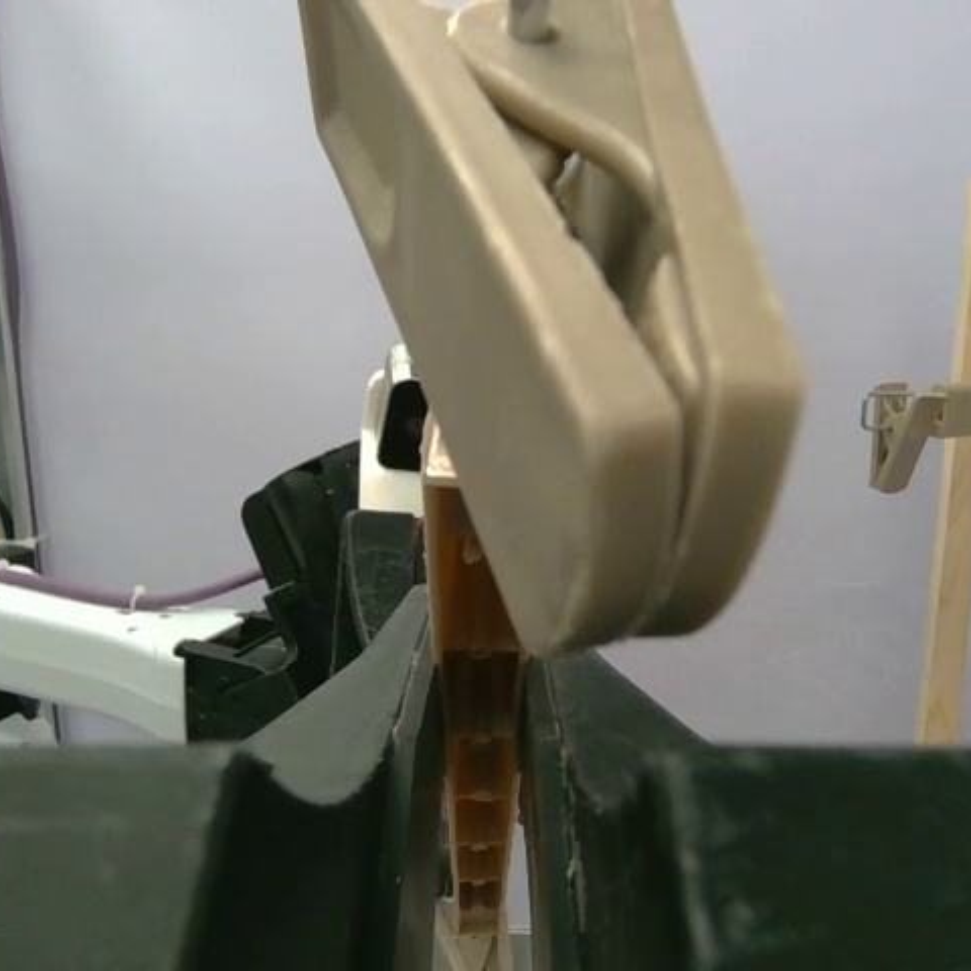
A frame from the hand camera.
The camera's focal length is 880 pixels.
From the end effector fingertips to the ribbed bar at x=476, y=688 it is 0.04 meters.
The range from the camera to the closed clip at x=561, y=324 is 0.06 meters.
